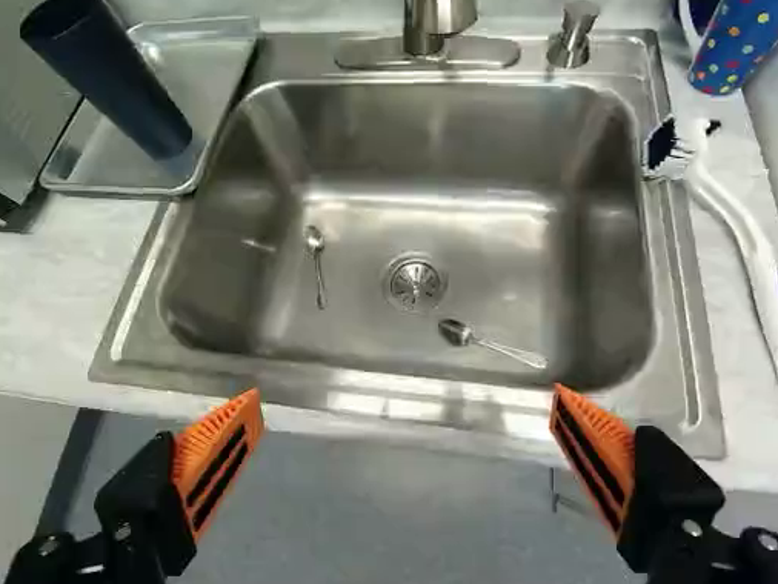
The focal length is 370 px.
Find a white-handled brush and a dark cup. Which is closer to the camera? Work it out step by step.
White-handled brush: pixel (674, 159), depth ≈ 37.5 cm
Dark cup: pixel (73, 29), depth ≈ 33.8 cm
Comparison: 33.8 < 37.5
Closer: dark cup
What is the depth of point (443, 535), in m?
1.067
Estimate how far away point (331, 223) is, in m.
0.681
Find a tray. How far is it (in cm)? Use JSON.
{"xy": [199, 56], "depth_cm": 56.9}
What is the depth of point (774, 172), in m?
0.390
